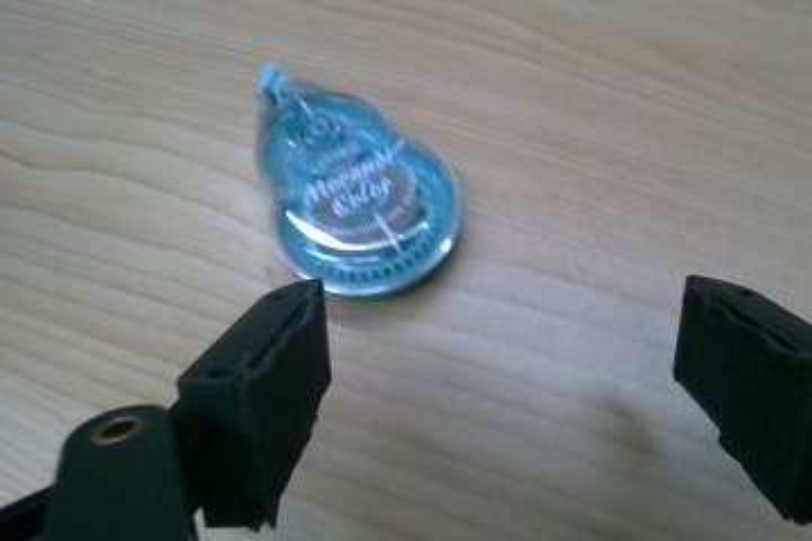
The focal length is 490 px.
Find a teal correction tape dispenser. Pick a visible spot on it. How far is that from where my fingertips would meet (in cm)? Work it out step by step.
Where the fingertips would meet: at (498, 298), depth: about 11.2 cm
Teal correction tape dispenser: at (366, 192), depth: about 13.1 cm
Forward = object depth - fingertip depth = 13.1 - 11.2 = 1.9 cm
Right of the fingertips: about -3.4 cm
Down from the fingertips: about -2.7 cm
Total distance = sqrt(forward^2 + right^2 + down^2) = sqrt(1.9^2 + (-3.4)^2 + (-2.7)^2) = 4.7 cm
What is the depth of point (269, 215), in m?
0.149
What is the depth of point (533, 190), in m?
0.152
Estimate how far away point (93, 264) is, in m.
0.141
